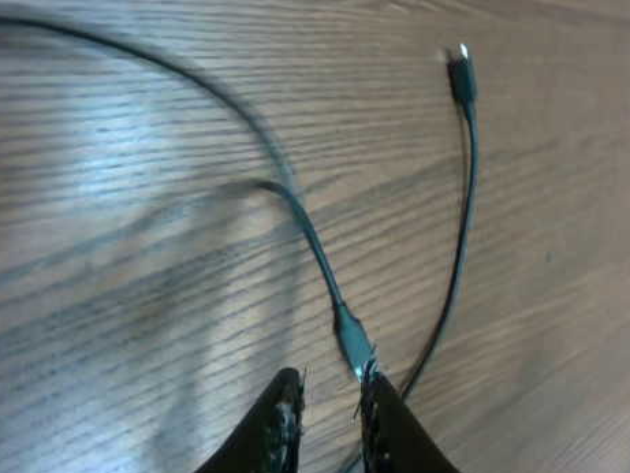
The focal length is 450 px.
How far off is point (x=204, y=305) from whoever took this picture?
Roughly 19.9 centimetres
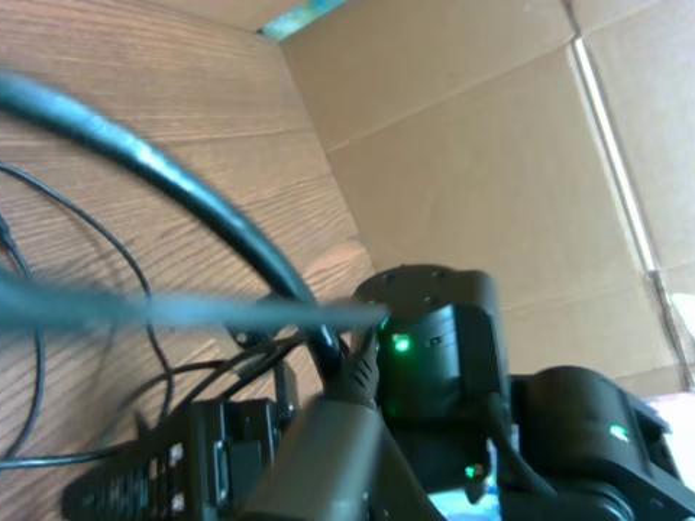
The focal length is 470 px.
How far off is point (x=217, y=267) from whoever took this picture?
Roughly 50.9 centimetres
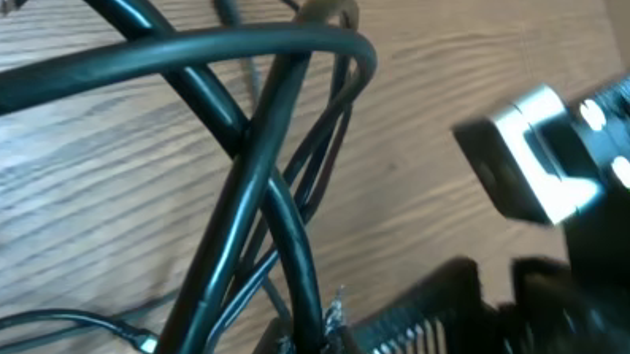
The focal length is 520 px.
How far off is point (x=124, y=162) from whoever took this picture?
Roughly 27.0 centimetres
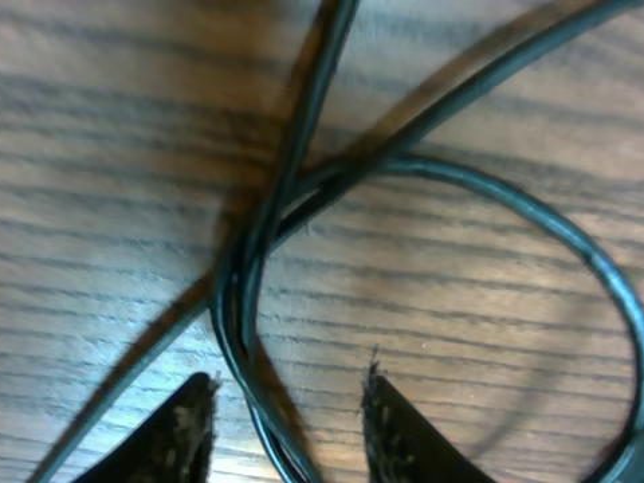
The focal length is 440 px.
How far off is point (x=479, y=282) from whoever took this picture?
Roughly 11.2 centimetres
